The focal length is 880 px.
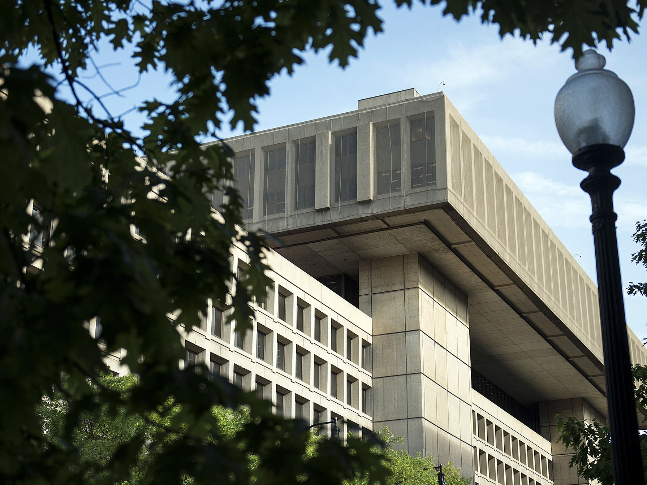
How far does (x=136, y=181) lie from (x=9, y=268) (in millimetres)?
1342

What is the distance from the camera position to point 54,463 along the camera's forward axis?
4.63 meters

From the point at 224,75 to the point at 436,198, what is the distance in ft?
160

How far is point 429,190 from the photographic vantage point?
53.5 m

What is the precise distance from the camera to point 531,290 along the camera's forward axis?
63.2 meters

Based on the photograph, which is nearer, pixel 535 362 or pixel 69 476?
pixel 69 476

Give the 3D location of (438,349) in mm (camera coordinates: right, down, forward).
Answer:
(7676, 7145, 58615)

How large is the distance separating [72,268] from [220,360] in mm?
41279

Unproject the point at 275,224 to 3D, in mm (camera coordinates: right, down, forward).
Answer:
(-3131, -1200, 57221)

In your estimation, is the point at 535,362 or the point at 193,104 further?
the point at 535,362

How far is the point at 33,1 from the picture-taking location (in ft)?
18.6

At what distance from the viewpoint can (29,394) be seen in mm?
3728

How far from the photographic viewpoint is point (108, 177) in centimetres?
624

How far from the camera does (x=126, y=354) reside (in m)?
3.63

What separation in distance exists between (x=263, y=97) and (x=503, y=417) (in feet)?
237

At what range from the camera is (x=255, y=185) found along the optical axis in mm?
59688

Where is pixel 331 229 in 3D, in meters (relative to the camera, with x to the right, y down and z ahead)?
(0.49, -0.81, 56.34)

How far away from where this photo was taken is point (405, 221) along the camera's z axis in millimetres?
55032

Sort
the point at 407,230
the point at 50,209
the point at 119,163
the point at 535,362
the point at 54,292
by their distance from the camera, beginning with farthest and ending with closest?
the point at 535,362, the point at 407,230, the point at 119,163, the point at 50,209, the point at 54,292

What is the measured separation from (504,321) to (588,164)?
207ft

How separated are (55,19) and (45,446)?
309cm

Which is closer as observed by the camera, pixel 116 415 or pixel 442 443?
pixel 116 415

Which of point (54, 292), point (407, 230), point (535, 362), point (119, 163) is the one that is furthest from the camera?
point (535, 362)
